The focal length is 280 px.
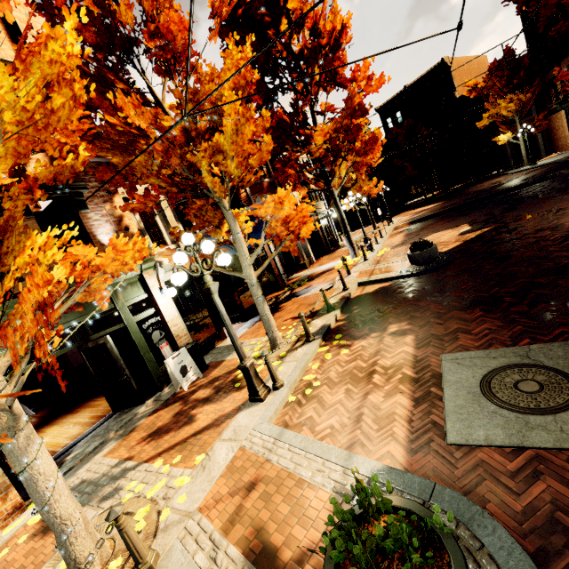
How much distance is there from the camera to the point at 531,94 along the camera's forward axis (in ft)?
81.8

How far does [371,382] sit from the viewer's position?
209 inches

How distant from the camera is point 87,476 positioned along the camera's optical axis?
5.78 meters

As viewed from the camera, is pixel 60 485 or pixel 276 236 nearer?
pixel 60 485

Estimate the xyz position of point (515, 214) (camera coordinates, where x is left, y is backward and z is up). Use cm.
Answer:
(-1023, -1262, 310)

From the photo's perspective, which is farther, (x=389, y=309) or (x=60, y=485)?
(x=389, y=309)

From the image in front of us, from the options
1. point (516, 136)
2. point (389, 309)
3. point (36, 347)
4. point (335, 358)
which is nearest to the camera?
point (36, 347)

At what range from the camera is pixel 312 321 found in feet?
30.5

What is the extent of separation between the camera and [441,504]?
2.79m

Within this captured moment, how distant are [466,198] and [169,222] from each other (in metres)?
23.4

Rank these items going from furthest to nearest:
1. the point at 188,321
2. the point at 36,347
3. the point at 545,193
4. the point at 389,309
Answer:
the point at 545,193
the point at 188,321
the point at 389,309
the point at 36,347

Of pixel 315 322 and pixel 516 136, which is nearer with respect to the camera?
pixel 315 322

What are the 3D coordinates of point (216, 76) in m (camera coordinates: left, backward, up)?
(1.49, -6.22, 4.54)

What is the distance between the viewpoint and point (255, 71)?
656 centimetres

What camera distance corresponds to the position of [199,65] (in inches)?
238

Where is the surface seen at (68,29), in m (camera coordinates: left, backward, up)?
(2.27, -2.98, 2.67)

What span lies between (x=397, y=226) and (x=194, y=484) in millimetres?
23372

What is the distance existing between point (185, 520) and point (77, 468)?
4061mm

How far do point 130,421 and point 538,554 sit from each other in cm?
808

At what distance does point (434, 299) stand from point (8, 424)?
849cm

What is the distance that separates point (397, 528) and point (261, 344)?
280 inches

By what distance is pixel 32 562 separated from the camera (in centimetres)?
422

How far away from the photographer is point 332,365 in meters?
6.41
